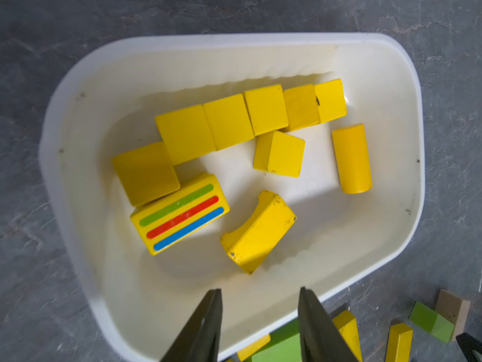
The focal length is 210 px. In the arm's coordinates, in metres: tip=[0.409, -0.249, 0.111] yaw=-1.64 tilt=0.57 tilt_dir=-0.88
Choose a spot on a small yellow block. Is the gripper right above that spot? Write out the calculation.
Small yellow block: at (248, 244)
Where the gripper would land: (212, 238)
Offset right in the image ≈ 0.021 m
Offset up in the image ≈ 0.001 m
Image right, in the arm's axes = (cos(yaw), sin(yaw)) = (cos(-1.64), sin(-1.64)) = (-0.069, -0.998)
Image up, in the arm's axes = (-sin(yaw), cos(yaw)) = (0.998, -0.069)
Move = offset right × image right + offset up × image up = 0.021 × (-0.069, -0.998) + 0.001 × (0.998, -0.069) = (0.000, -0.021) m
Target = tip + move = (0.409, -0.249) + (0.000, -0.021) = (0.409, -0.270) m
Length of the move = √(0.000² + (-0.021)²) = 0.021 m
Lined up (within 0.02 m)? 0.021 ≥ 0.02, so no
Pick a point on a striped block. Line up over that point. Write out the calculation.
Striped block: at (170, 218)
Where the gripper would land: (212, 238)
Offset right in the image ≈ -0.033 m
Offset up in the image ≈ 0.027 m
Image right, in the arm's axes = (cos(yaw), sin(yaw)) = (cos(-1.64), sin(-1.64)) = (-0.069, -0.998)
Image up, in the arm's axes = (-sin(yaw), cos(yaw)) = (0.998, -0.069)
Move = offset right × image right + offset up × image up = -0.033 × (-0.069, -0.998) + 0.027 × (0.998, -0.069) = (0.029, 0.031) m
Target = tip + move = (0.409, -0.249) + (0.029, 0.031) = (0.438, -0.218) m
Length of the move = √(0.029² + 0.031²) = 0.042 m
Lined up to begin with (within 0.02 m)? 0.042 ≥ 0.02, so no
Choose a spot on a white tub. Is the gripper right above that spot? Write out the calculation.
White tub: at (141, 77)
Where the gripper would land: (212, 238)
Offset right in the image ≈ -0.045 m
Offset up in the image ≈ 0.101 m
Image right, in the arm's axes = (cos(yaw), sin(yaw)) = (cos(-1.64), sin(-1.64)) = (-0.069, -0.998)
Image up, in the arm's axes = (-sin(yaw), cos(yaw)) = (0.998, -0.069)
Move = offset right × image right + offset up × image up = -0.045 × (-0.069, -0.998) + 0.101 × (0.998, -0.069) = (0.104, 0.038) m
Target = tip + move = (0.409, -0.249) + (0.104, 0.038) = (0.513, -0.211) m
Length of the move = √(0.104² + 0.038²) = 0.111 m
Lined up (within 0.02 m)? 0.111 ≥ 0.02, so no
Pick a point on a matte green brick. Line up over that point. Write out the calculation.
Matte green brick: at (426, 318)
Where the gripper would land: (212, 238)
Offset right in the image ≈ 0.295 m
Offset up in the image ≈ -0.146 m
Image right, in the arm's axes = (cos(yaw), sin(yaw)) = (cos(-1.64), sin(-1.64)) = (-0.069, -0.998)
Image up, in the arm's axes = (-sin(yaw), cos(yaw)) = (0.998, -0.069)
Move = offset right × image right + offset up × image up = 0.295 × (-0.069, -0.998) + (-0.146) × (0.998, -0.069) = (-0.166, -0.284) m
Target = tip + move = (0.409, -0.249) + (-0.166, -0.284) = (0.243, -0.533) m
Length of the move = √((-0.166)² + (-0.284)²) = 0.329 m
Lined up to begin with (within 0.02 m)? 0.329 ≥ 0.02, so no
